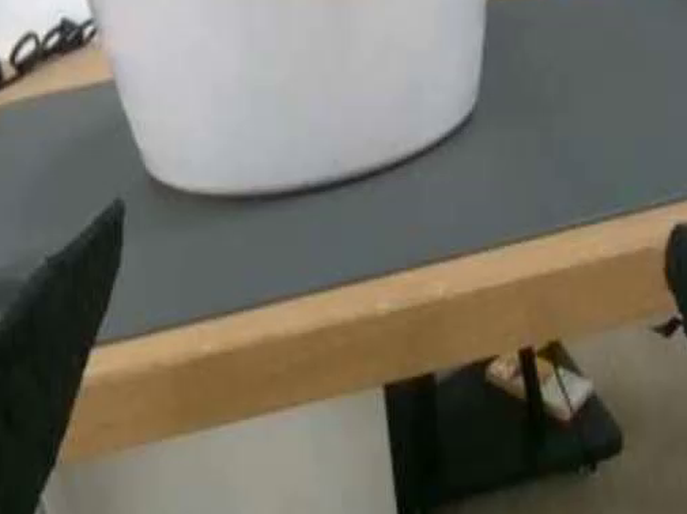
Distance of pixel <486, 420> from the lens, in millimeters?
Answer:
1300
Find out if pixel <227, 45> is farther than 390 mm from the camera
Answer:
No.
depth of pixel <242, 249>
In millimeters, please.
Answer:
284
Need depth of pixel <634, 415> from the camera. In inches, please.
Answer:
54.9
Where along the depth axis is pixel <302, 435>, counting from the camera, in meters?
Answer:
1.062
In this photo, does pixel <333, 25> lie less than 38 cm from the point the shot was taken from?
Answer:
Yes.
